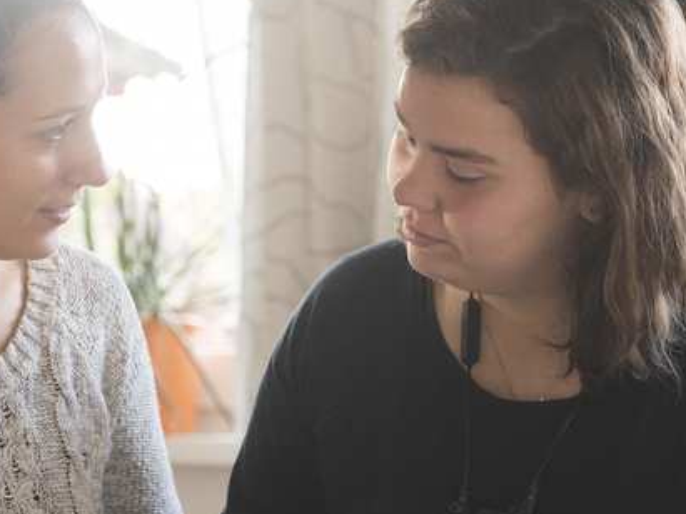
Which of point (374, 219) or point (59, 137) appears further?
point (374, 219)

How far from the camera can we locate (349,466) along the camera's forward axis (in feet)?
5.17

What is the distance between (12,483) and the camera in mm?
1616

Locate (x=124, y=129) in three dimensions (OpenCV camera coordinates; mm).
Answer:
(-446, -260, 3621)

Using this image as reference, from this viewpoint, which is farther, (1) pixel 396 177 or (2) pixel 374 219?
(2) pixel 374 219

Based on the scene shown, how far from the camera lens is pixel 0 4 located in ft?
5.38

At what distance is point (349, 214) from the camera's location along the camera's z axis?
10.9 feet

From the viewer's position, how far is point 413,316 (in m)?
1.62

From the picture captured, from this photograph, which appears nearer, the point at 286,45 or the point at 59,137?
the point at 59,137

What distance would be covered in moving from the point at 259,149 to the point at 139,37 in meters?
0.52

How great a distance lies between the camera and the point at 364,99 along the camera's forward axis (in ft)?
11.0

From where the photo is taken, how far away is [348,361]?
63.8 inches

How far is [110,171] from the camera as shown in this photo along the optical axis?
1.70m

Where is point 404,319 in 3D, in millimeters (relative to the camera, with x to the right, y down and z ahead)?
(56, 57, 1623)

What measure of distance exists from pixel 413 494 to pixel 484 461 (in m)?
0.07

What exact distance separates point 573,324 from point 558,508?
16cm

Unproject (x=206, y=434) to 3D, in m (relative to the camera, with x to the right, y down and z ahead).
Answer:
(-0.28, 0.36, 3.57)

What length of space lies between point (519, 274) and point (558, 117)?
135mm

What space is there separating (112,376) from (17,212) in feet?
0.72

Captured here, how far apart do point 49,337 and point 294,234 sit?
1.62 metres

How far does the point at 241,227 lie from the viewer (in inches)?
134
